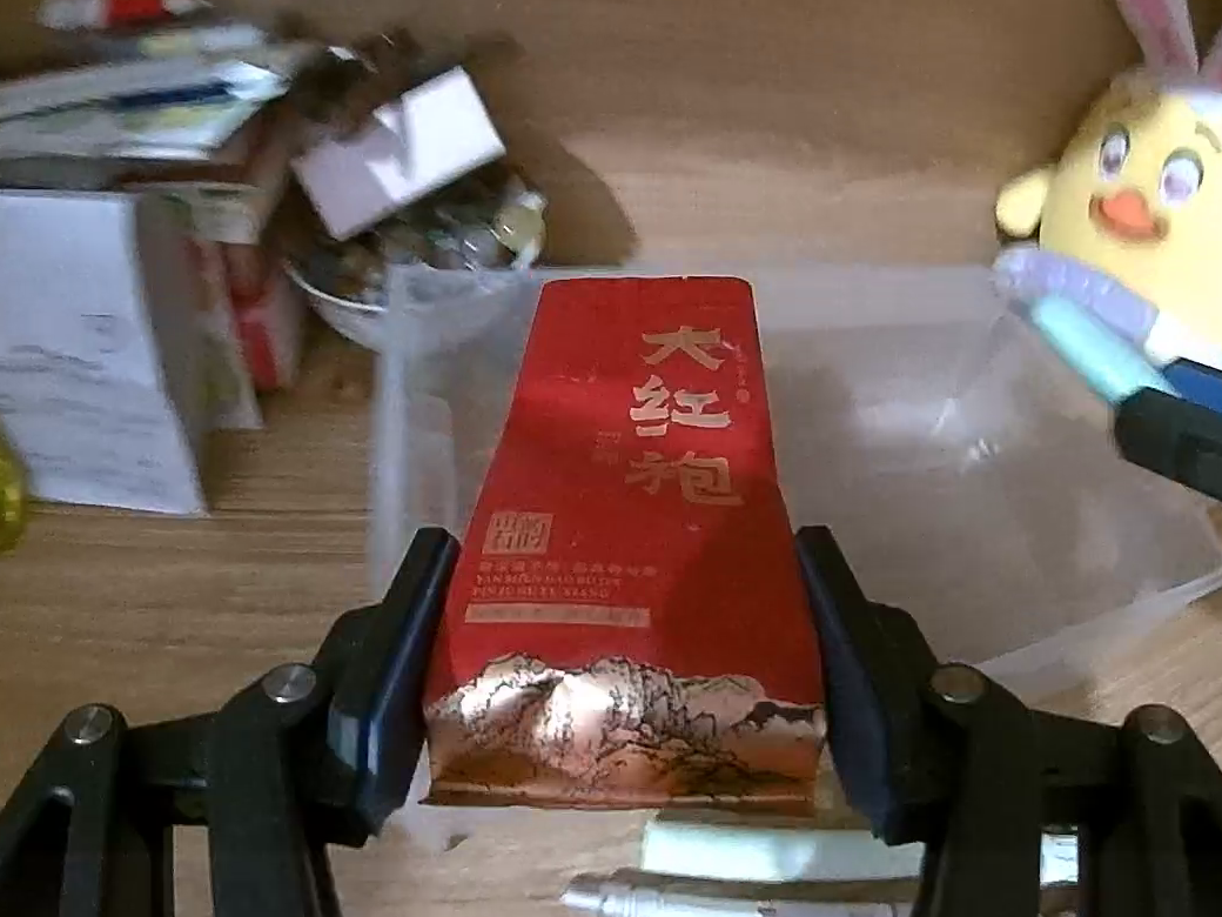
the red box at x=629, y=638 - width (cm): 5
straight-line distance the yellow chick plush at x=1165, y=214 to the red box at x=629, y=638 (cm): 34
